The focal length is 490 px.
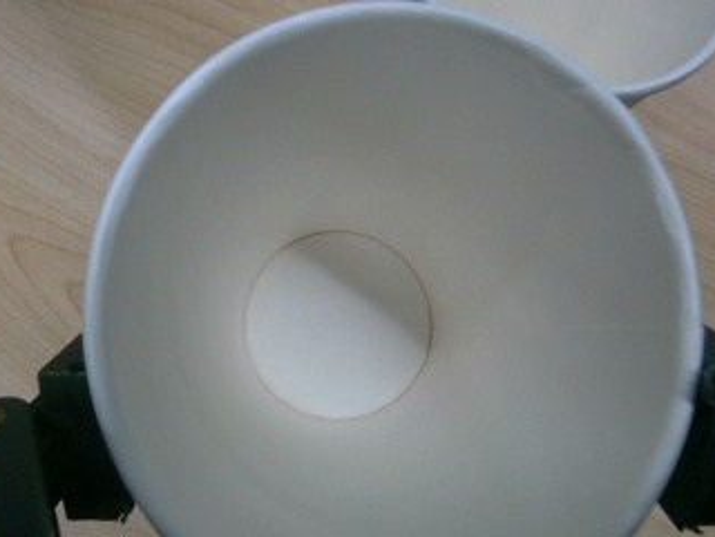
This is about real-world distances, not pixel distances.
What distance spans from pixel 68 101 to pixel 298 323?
0.140 meters

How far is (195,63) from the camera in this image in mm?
197

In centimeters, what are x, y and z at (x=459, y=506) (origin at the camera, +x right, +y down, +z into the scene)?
(1.6, 3.8, 7.7)

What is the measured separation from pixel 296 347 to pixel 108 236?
2.91 inches

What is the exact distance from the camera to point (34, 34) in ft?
0.633

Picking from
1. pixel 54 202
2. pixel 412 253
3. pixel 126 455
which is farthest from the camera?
pixel 54 202

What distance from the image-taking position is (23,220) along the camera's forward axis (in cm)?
17.3

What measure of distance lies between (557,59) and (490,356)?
0.181ft

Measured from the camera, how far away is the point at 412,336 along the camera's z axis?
129 mm

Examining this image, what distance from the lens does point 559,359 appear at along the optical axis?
0.083 metres

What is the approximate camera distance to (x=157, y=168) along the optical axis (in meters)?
0.063

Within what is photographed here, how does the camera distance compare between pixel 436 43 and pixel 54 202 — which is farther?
pixel 54 202

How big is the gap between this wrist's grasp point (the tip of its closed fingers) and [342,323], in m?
0.021

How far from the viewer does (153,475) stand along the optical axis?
0.058m

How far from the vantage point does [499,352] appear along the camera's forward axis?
0.096 meters

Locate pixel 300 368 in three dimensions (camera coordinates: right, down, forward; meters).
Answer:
(-0.015, 0.026, 0.125)

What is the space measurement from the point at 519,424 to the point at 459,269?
0.035 metres

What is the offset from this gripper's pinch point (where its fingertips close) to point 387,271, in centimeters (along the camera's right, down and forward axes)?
(0.4, -0.6, 2.0)

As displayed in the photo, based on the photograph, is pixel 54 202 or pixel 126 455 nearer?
pixel 126 455

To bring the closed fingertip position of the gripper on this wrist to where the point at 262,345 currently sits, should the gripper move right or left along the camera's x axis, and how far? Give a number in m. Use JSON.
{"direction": "left", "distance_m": 0.029}

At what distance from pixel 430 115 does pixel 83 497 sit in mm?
78

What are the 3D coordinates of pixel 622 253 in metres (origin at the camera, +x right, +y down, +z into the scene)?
(0.039, -0.002, 0.073)

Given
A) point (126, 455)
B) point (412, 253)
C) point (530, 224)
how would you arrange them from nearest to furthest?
point (126, 455) → point (530, 224) → point (412, 253)

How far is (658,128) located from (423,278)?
0.501ft

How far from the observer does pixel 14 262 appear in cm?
16.8

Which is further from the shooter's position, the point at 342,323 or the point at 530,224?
the point at 342,323

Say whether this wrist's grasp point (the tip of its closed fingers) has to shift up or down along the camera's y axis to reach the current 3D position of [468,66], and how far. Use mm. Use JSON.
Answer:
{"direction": "up", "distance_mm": 36}
